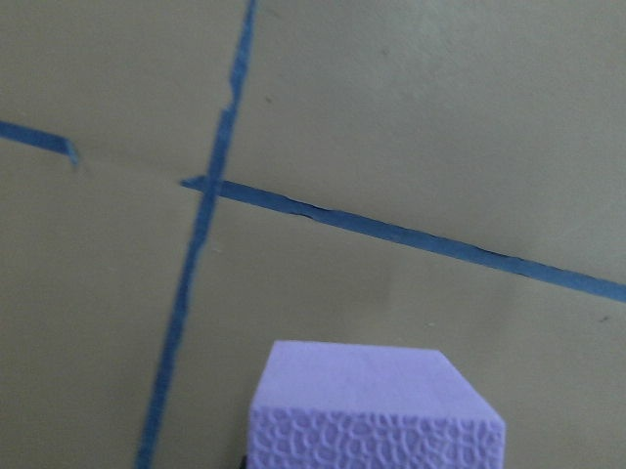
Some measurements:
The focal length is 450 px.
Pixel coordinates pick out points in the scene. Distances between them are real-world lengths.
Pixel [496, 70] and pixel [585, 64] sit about 5.2 centimeters from each other.
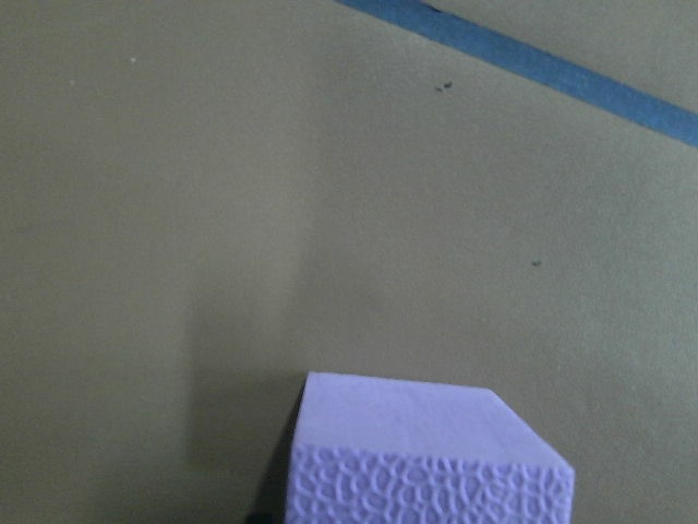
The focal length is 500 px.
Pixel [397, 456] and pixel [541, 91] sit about 12.5 centimeters from each other.
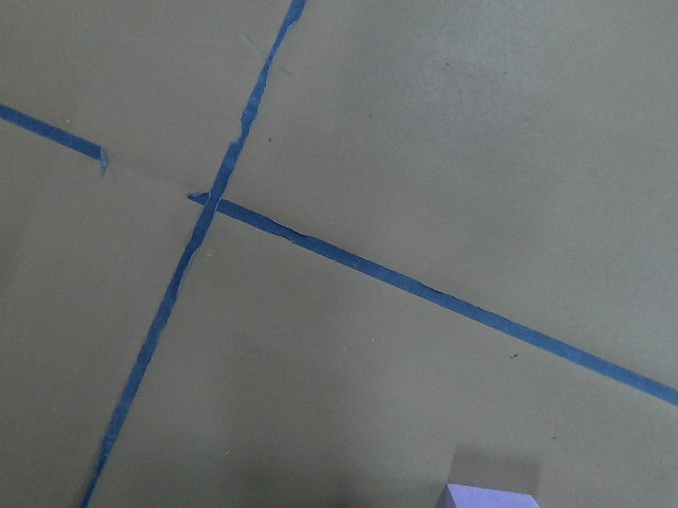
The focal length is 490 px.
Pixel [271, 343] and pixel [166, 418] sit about 9.4 centimeters from each other.
